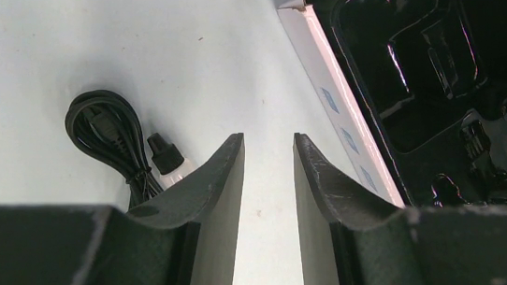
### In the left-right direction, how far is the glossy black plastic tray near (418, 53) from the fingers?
Right by 8.8 cm

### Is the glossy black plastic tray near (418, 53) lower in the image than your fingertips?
No

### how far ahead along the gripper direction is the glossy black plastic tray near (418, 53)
~7.2 cm

